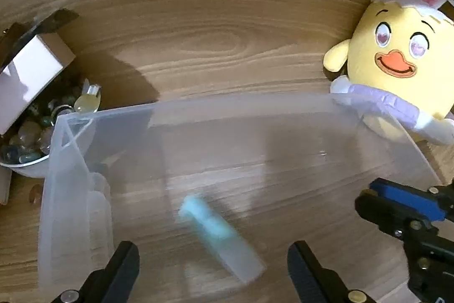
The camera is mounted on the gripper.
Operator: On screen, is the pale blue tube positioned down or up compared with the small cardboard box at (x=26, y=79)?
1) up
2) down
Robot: 2
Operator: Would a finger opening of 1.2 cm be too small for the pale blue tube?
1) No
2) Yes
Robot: 2
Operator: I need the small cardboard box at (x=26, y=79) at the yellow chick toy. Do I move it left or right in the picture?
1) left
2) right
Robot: 2
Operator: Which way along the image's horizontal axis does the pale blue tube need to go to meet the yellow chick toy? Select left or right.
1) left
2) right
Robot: 2
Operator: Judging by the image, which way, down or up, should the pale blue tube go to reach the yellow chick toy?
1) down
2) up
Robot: 2
